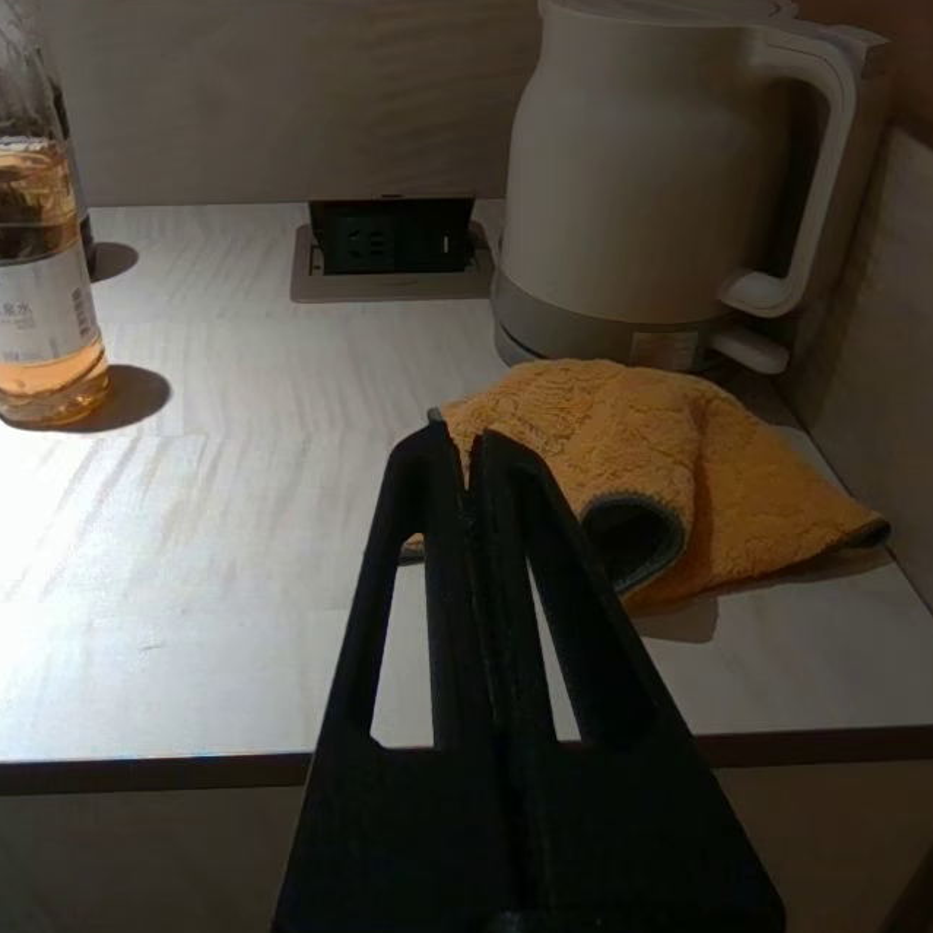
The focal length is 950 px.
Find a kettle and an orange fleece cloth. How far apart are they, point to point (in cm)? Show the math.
Kettle: pixel (650, 127), depth ≈ 42.3 cm
Orange fleece cloth: pixel (754, 521), depth ≈ 39.3 cm
Offset across the image ≈ 17.9 cm
Depth offset = 42.3 - 39.3 = 3.0 cm
Straight-line distance = sqrt(offset across the image^2 + depth offset^2) = sqrt(17.9^2 + 3.0^2) = 18.1 cm
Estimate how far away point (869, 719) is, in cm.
33.8
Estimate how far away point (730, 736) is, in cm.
33.4
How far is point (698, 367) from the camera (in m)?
0.49
